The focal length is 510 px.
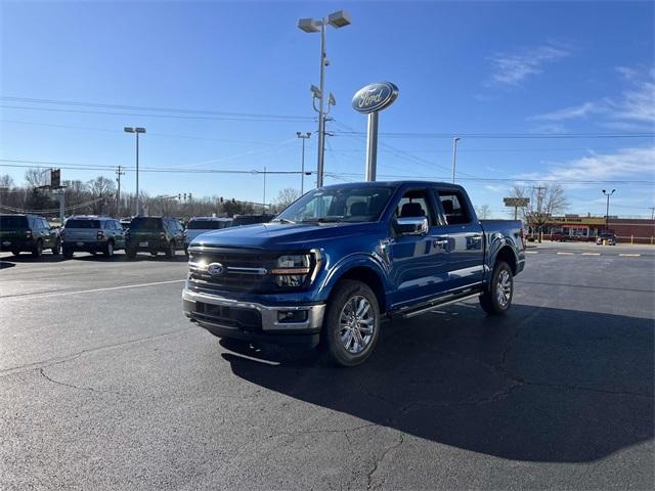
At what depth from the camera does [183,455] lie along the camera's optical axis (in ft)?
11.0

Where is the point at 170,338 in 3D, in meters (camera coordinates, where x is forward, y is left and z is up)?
(6.46, 2.01, -1.18)

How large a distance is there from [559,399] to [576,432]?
0.70 meters

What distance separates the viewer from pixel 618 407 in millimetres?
4332

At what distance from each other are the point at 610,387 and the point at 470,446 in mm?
2149

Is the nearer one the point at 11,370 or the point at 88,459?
the point at 88,459

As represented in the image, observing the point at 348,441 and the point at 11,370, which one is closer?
the point at 348,441

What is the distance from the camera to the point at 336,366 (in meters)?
5.25

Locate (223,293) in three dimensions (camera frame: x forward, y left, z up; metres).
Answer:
(5.12, 1.05, -0.48)

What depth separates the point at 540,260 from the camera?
2438cm

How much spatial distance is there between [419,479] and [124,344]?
14.1 ft

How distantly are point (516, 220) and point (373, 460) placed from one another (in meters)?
6.76

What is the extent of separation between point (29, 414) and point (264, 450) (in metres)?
1.99

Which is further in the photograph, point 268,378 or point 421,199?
point 421,199

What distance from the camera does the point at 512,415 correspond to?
13.4 ft

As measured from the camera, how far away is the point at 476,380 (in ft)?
16.4

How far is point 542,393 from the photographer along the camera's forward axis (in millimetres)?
4641

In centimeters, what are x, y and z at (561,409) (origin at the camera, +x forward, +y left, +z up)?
(425, -196, -138)

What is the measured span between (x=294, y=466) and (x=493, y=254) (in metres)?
5.73

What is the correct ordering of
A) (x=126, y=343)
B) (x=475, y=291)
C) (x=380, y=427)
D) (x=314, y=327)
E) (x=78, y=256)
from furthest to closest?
(x=78, y=256), (x=475, y=291), (x=126, y=343), (x=314, y=327), (x=380, y=427)

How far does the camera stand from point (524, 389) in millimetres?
4738

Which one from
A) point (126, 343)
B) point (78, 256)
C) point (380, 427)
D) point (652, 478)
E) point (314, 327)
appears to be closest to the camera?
point (652, 478)

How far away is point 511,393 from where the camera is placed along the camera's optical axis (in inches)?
182
